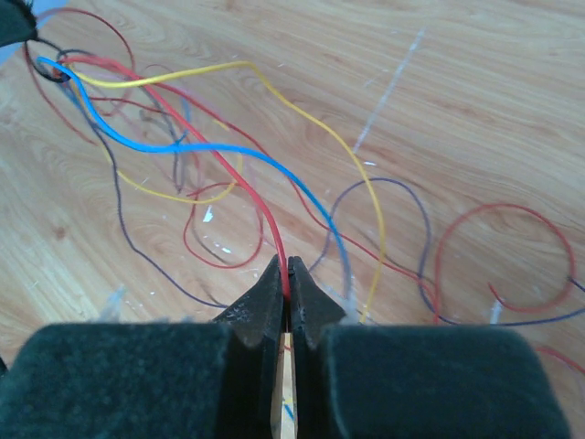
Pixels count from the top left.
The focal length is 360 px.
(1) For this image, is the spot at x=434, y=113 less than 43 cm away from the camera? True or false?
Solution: true
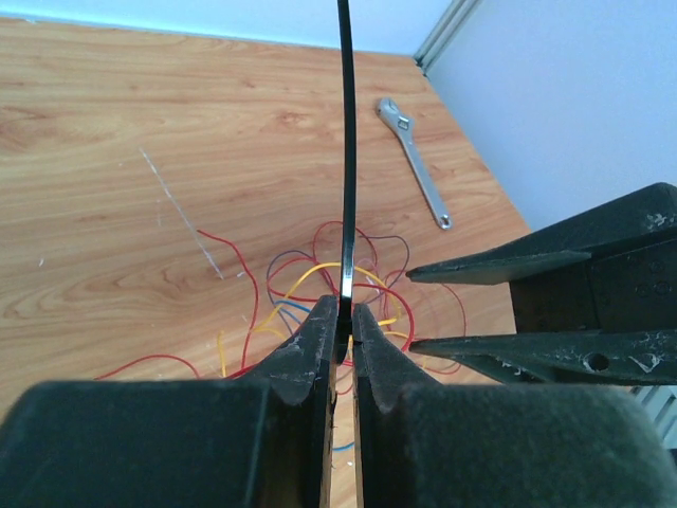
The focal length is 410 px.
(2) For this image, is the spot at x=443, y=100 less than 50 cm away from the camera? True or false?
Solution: false
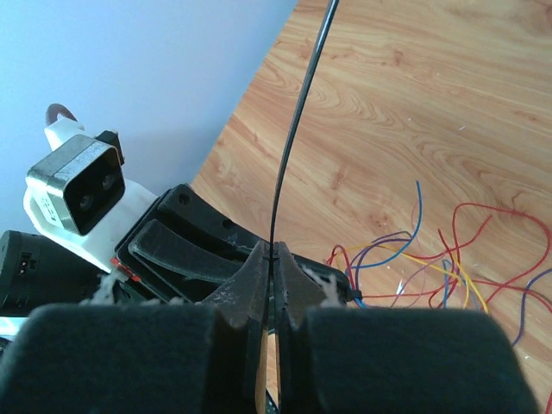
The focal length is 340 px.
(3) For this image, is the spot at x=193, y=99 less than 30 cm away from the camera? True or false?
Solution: false
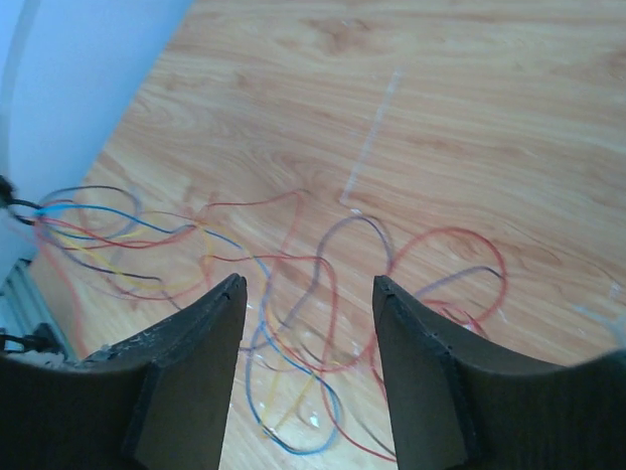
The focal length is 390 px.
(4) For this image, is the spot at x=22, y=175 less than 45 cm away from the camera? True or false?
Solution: false
